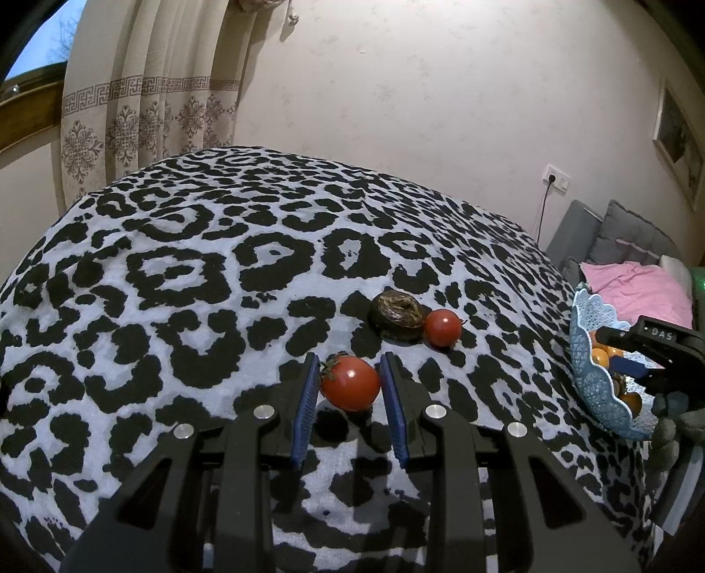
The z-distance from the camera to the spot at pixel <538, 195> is 1044 mm.
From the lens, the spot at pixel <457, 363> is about 189 mm away.
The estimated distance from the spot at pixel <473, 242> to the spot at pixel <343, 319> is 262 mm.
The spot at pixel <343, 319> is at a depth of 195 mm.
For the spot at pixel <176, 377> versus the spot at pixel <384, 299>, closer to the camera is the spot at pixel <176, 377>.
